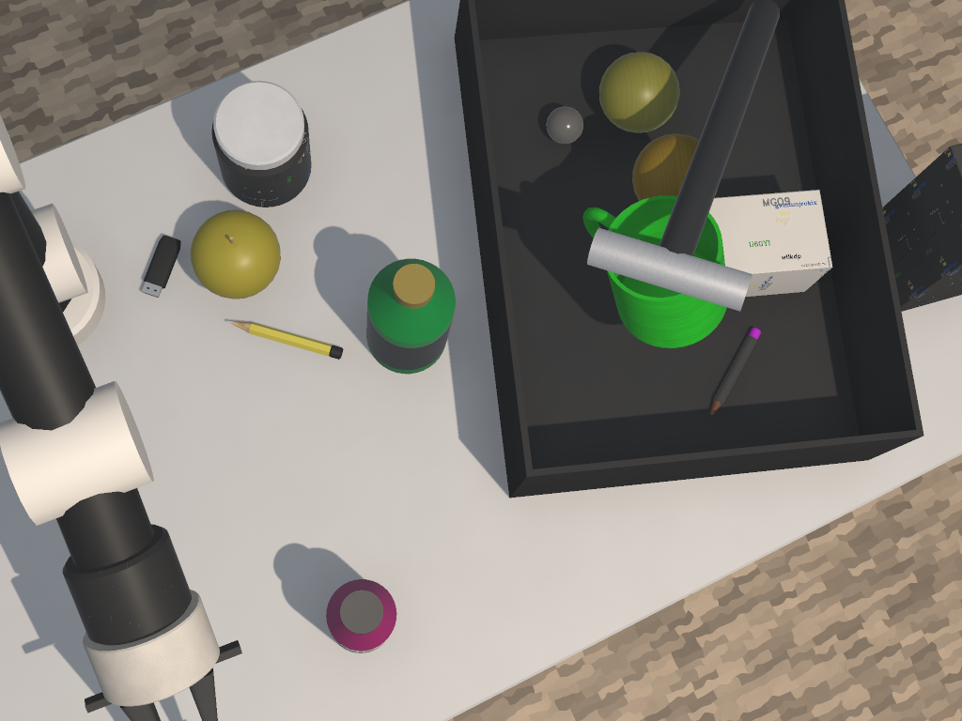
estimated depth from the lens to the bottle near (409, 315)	41.3 inches
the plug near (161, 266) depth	45.9 inches
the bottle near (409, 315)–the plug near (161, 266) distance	9.5 inches
